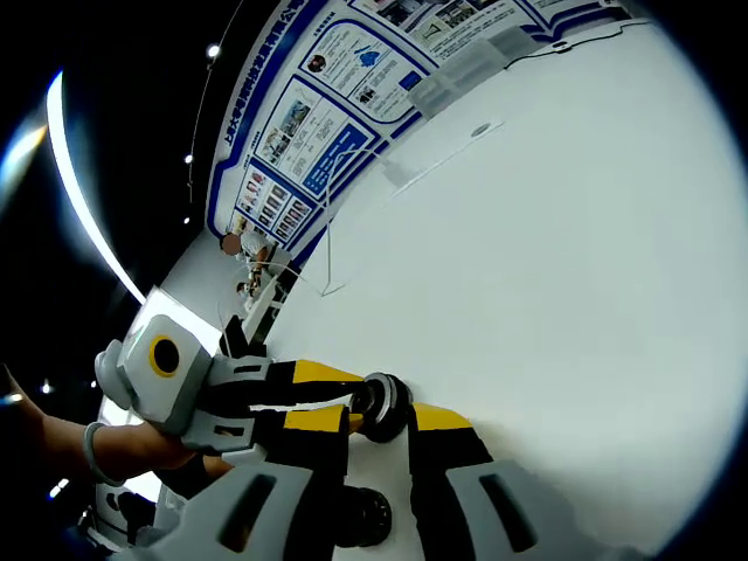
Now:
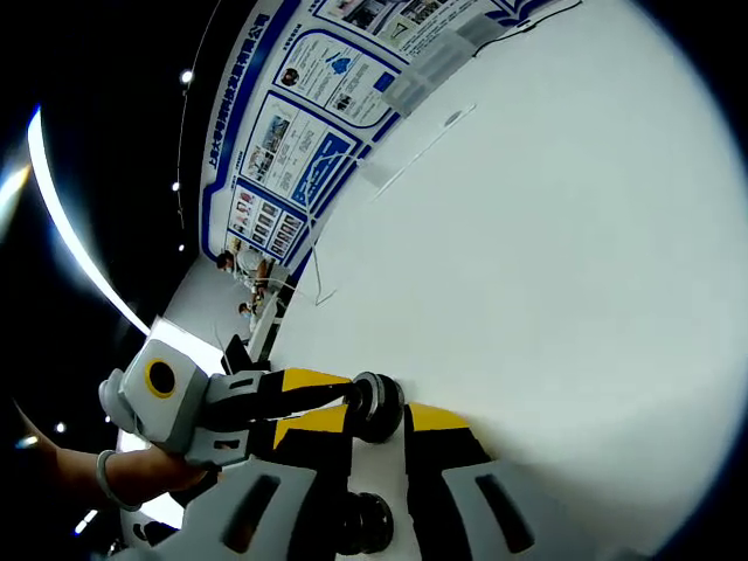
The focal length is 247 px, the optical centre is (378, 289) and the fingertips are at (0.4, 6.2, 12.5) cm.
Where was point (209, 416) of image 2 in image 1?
[210, 399]
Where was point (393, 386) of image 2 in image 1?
[403, 387]
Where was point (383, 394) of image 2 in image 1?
[395, 396]
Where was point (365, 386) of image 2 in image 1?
[377, 386]
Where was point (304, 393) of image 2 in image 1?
[315, 386]
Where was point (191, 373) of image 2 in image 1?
[195, 353]
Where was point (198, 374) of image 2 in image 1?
[201, 354]
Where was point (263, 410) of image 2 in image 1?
[265, 397]
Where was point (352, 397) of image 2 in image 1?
[362, 396]
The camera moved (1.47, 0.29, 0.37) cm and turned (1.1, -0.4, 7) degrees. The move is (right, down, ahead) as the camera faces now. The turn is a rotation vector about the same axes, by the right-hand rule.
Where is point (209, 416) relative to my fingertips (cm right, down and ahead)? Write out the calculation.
In image 1: (210, 399)
Lens distortion: too large to triangulate
Depth by eye: about 13.5 cm
Right of the camera: about -12.6 cm
Down from the camera: about 9.6 cm
Offset = (right, down, depth) - fingertips = (-12.6, 9.6, 13.5) - (0.4, 6.2, 12.5) = (-13.0, 3.4, 1.0) cm
Would closing now pinch that exact spot? no
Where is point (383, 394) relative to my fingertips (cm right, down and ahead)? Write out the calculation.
In image 1: (395, 396)
Lens distortion: small
Without the rotation = (395, 396) rotated by (-1.1, 0.4, -7) degrees = (410, 399)
Disparity in x = 410 - 383 = 27 px
Pixels from centre = 410 - 378 = 32 px
Depth = (focal length * move right - pixels from centre * move ahead) / disparity = (247 * 1.47 - 32 * 0.37) / 27 = (363.09 - 11.84) / 27 = 351.25 / 27 = 13.0 cm
Right of the camera: about 0.3 cm
Down from the camera: about 6.0 cm
Offset = (right, down, depth) - fingertips = (0.3, 6.0, 13.0) - (0.4, 6.2, 12.5) = (-0.1, -0.2, 0.5) cm
Would closing now pinch that exact spot? yes
